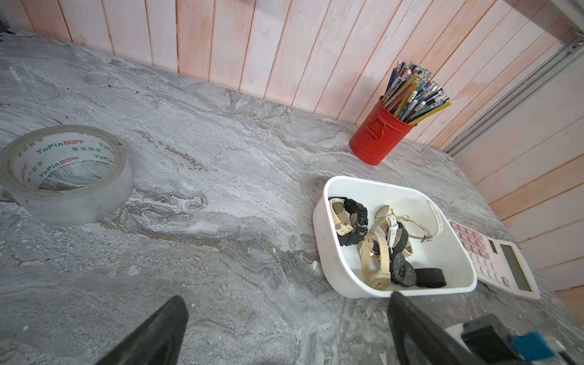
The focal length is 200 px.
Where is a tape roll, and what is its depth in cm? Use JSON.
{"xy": [51, 147], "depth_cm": 22.4}
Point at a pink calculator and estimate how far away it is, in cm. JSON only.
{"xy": [502, 268], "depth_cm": 39.7}
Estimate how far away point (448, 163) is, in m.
0.655
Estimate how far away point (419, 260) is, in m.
0.360
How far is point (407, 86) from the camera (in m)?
0.364
